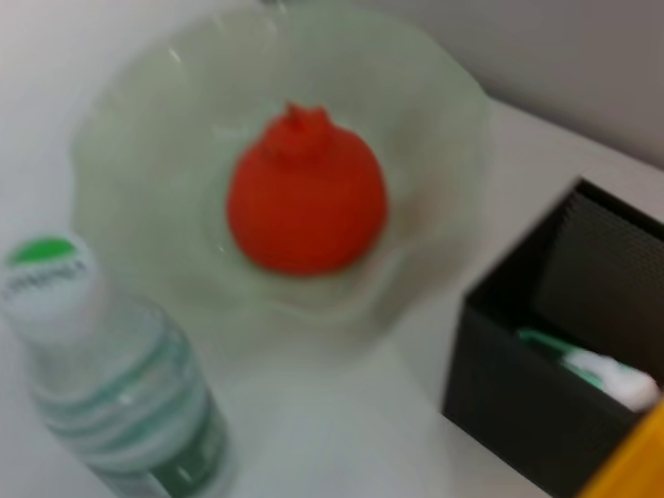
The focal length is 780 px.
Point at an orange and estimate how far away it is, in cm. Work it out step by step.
Location: (307, 201)
Edge pixels: (254, 264), (359, 137)
Apparent size = sqrt((359 - 254)^2 + (264 - 137)^2) = 165 px
True size ≈ 8.2 cm
Depth = focal length * true size / apparent size = 780 * 8.2 / 165 = 38.8 cm
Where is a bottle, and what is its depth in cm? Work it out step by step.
Location: (117, 399)
Edge pixels: (55, 435), (164, 313)
Apparent size = sqrt((164 - 55)^2 + (435 - 313)^2) = 164 px
True size ≈ 5.6 cm
Depth = focal length * true size / apparent size = 780 * 5.6 / 164 = 26.6 cm
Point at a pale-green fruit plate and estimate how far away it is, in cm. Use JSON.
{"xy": [136, 115], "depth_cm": 45.5}
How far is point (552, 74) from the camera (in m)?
0.434
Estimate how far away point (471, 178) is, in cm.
40.7
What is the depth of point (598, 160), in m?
0.428
